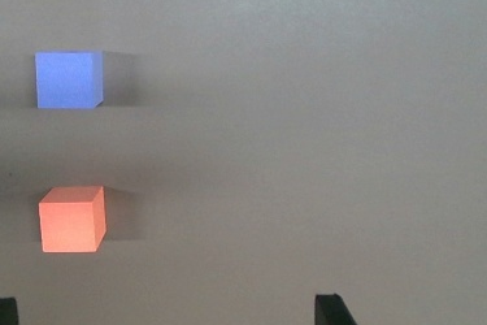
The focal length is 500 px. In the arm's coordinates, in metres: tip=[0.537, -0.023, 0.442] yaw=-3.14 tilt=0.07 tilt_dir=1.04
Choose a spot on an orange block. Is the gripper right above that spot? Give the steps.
Orange block: at (72, 211)
Where the gripper would land: (201, 106)
Error right in the image ≈ -0.145 m
Error up in the image ≈ -0.110 m
Image right, in the arm's axes = (cos(yaw), sin(yaw)) = (cos(-3.14), sin(-3.14)) = (-1.000, -0.002)
Image up, in the arm's axes = (-sin(yaw), cos(yaw)) = (0.002, -1.000)
Move = error right · image right + error up · image up = -0.145 · (-1.000, -0.002) + (-0.110) · (0.002, -1.000) = (0.145, 0.110) m
Goal = tip + move = (0.537, -0.023) + (0.145, 0.110) = (0.682, 0.087) m
Length of the move = √(0.145² + 0.110²) = 0.182 m
Lined up (within 0.02 m)? 0.182 ≥ 0.02, so no
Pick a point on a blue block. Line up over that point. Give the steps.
Blue block: at (69, 77)
Where the gripper would land: (201, 106)
Error right in the image ≈ -0.139 m
Error up in the image ≈ 0.041 m
Image right, in the arm's axes = (cos(yaw), sin(yaw)) = (cos(-3.14), sin(-3.14)) = (-1.000, -0.002)
Image up, in the arm's axes = (-sin(yaw), cos(yaw)) = (0.002, -1.000)
Move = error right · image right + error up · image up = -0.139 · (-1.000, -0.002) + 0.041 · (0.002, -1.000) = (0.139, -0.041) m
Goal = tip + move = (0.537, -0.023) + (0.139, -0.041) = (0.676, -0.064) m
Length of the move = √(0.139² + (-0.041)²) = 0.145 m
Lined up before the move (within 0.02 m)? 0.145 ≥ 0.02, so no
